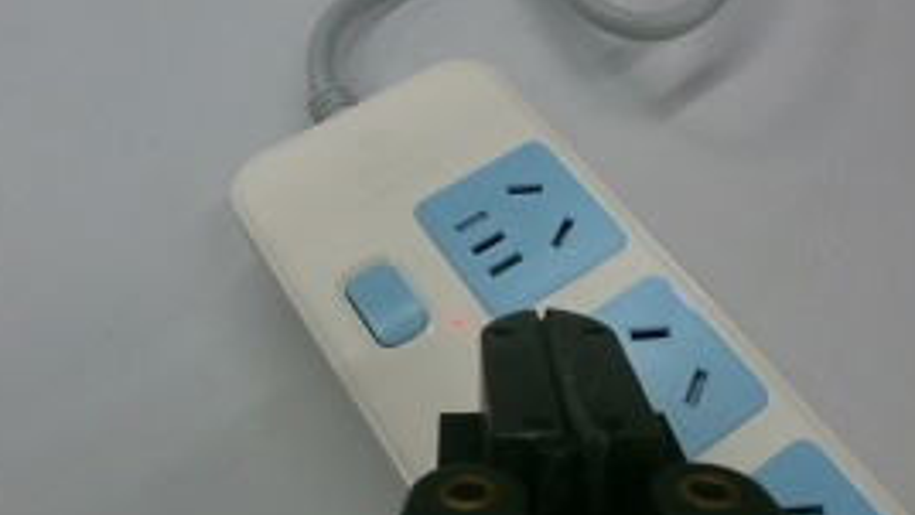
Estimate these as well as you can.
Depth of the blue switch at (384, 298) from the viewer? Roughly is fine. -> Around 15 centimeters.
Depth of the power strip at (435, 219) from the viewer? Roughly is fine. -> Around 16 centimeters.
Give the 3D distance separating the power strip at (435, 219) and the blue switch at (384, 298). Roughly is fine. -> Somewhere around 2 centimeters.
